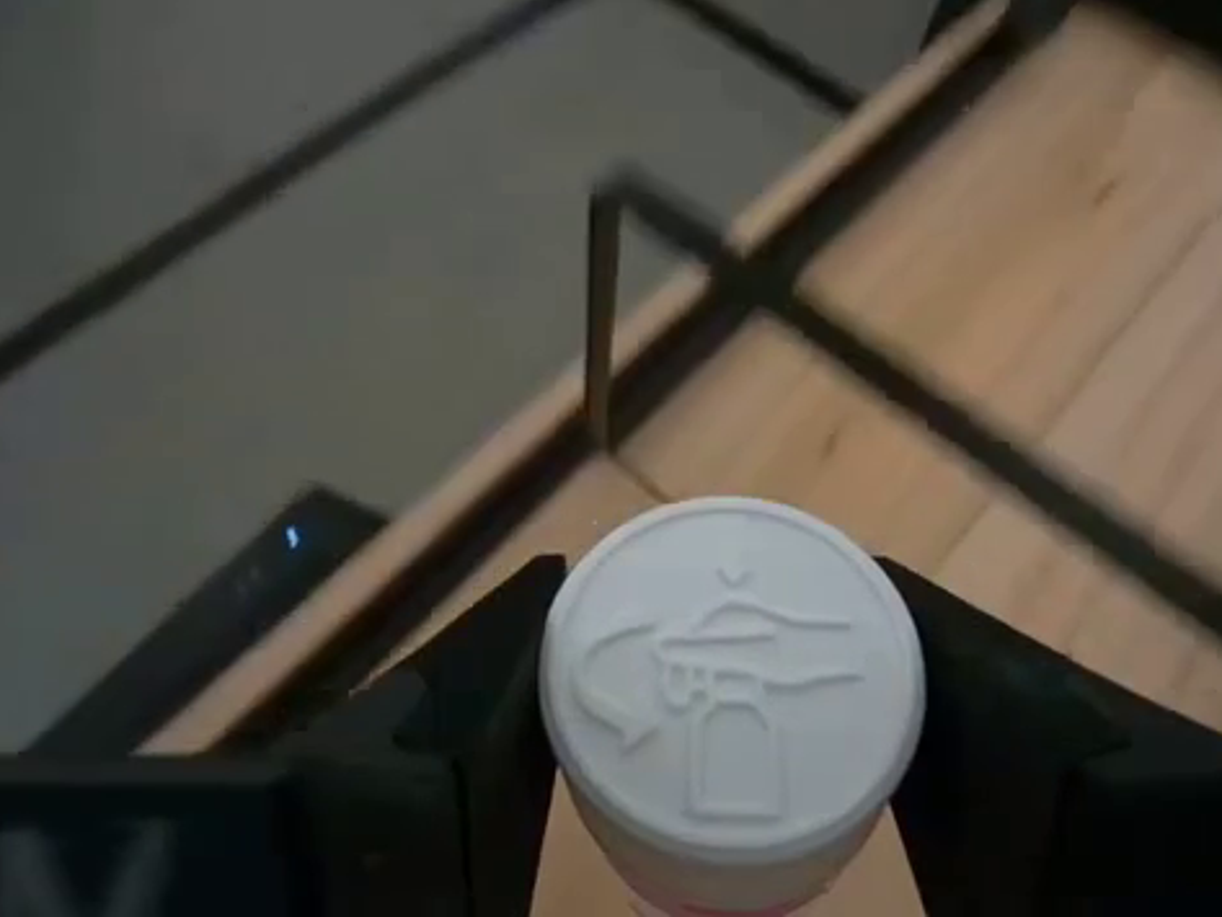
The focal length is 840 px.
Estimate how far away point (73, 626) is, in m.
1.149
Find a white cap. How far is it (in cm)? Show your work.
Location: (732, 670)
Endpoints: (732, 499), (732, 864)
Size in the image = 864 - 499 = 365 px
True size ~ 3.6 cm
Depth = focal length * true size / size in the image = 840 * 3.6 / 365 = 8.3 cm
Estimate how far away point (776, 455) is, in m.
0.354
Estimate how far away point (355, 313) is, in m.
1.384
